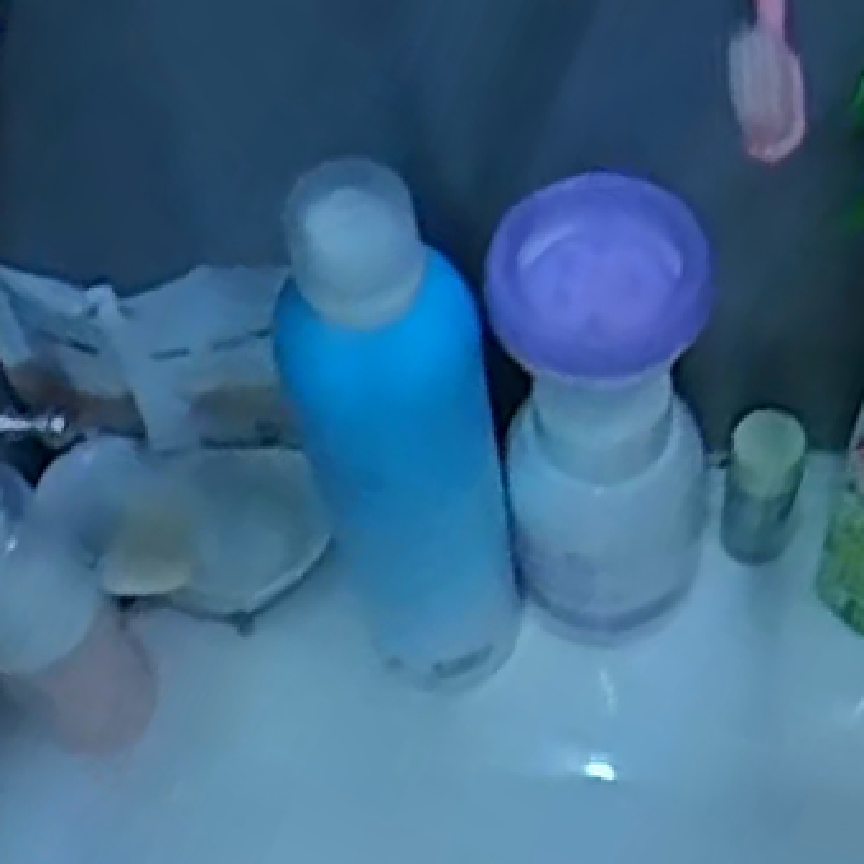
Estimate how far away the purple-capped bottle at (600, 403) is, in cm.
53.1
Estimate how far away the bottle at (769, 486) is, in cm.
58.6
